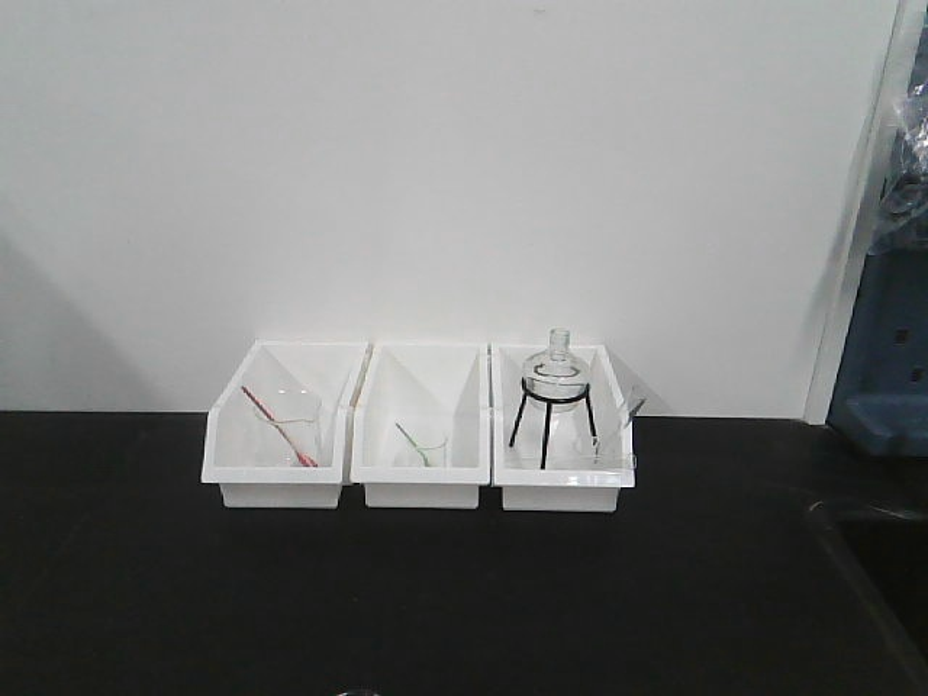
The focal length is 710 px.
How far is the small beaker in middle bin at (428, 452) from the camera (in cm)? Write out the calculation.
True size ≈ 5.8 cm
Opposite edges: (405, 452), (450, 452)
Size in pixels = 450 − 405 = 45 px
Depth = focal length × true size / size in pixels = 710 × 5.8 / 45 = 91.5 cm
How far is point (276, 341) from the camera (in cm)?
96.6
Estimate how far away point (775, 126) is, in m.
0.852
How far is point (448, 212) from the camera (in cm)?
89.8
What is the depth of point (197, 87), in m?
0.847
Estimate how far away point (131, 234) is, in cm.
92.2
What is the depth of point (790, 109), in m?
0.843
